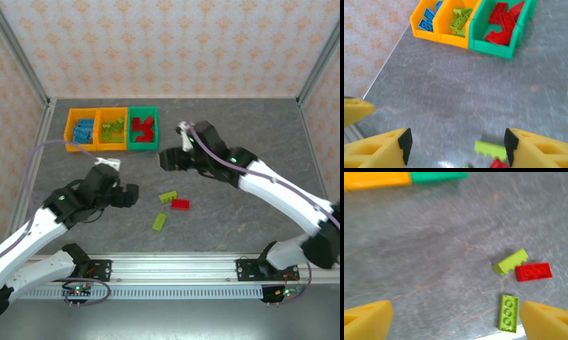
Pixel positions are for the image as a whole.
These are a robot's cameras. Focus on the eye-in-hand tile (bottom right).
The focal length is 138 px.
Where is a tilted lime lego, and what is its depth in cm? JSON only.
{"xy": [510, 262], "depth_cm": 25.9}
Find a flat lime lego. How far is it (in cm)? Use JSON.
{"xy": [508, 313], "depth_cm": 25.8}
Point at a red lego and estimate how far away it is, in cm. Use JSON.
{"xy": [533, 271], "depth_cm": 27.4}
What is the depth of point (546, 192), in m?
0.35
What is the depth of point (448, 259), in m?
0.28
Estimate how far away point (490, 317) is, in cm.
26.0
